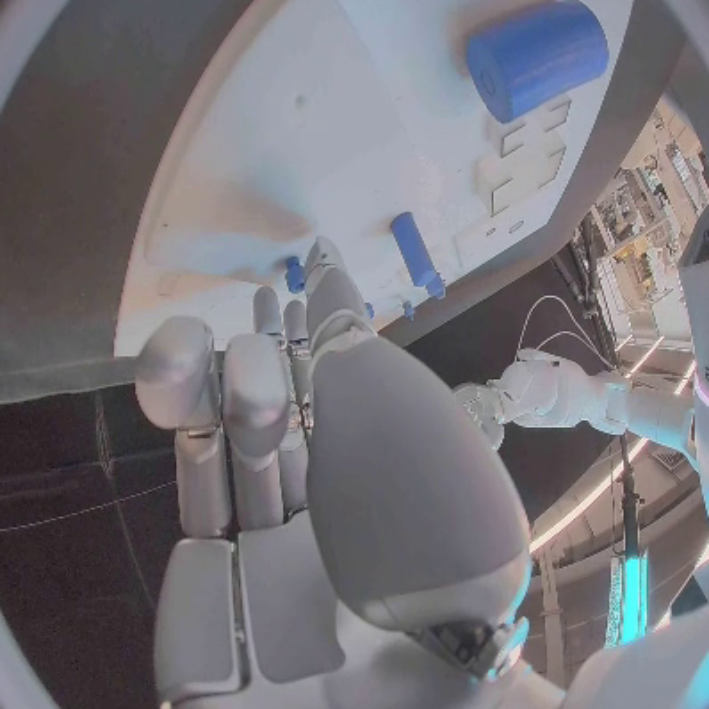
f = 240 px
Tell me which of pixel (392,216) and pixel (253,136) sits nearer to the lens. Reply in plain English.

Pixel (253,136).

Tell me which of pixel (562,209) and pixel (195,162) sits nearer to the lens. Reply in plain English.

Pixel (195,162).

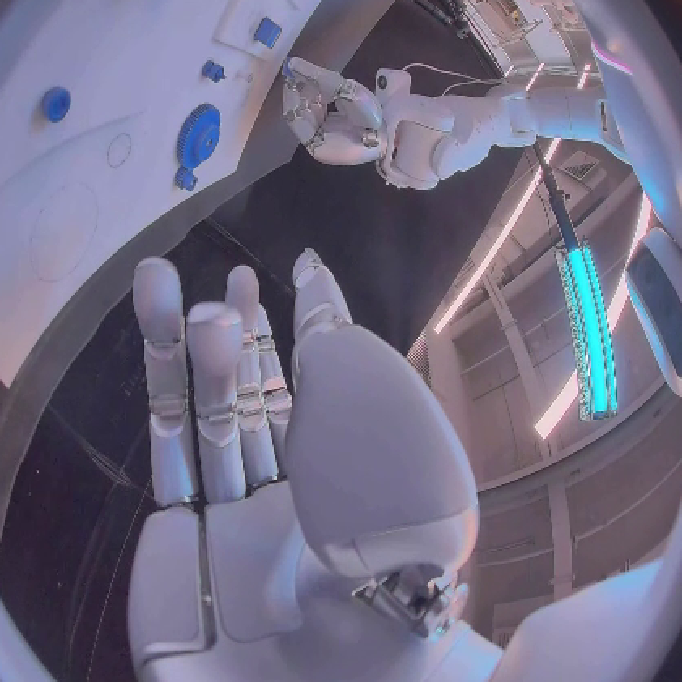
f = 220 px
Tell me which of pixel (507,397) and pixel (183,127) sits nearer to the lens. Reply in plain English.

Pixel (183,127).

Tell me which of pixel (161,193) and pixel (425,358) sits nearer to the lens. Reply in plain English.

Pixel (161,193).

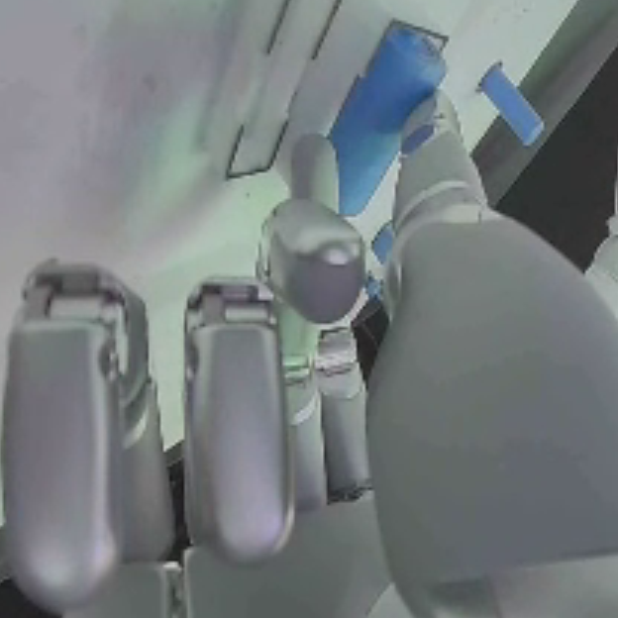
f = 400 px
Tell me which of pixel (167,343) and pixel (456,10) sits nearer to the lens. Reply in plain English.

Pixel (456,10).

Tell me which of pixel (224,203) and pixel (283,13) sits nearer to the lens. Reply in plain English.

Pixel (283,13).

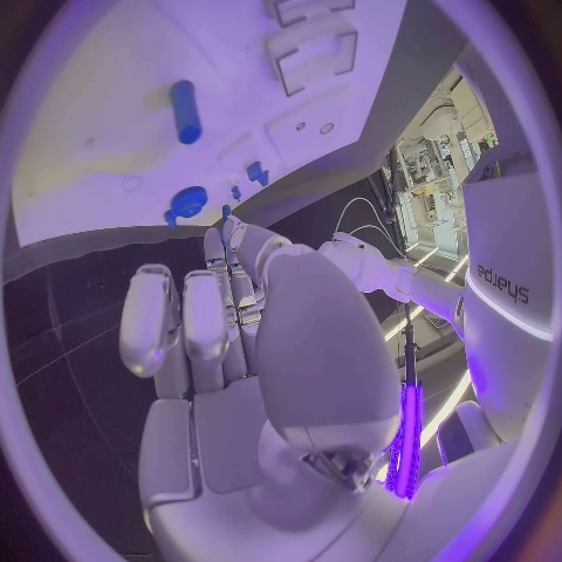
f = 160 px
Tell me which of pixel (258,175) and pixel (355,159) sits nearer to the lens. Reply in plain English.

Pixel (258,175).

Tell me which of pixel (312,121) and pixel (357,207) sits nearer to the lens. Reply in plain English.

Pixel (312,121).

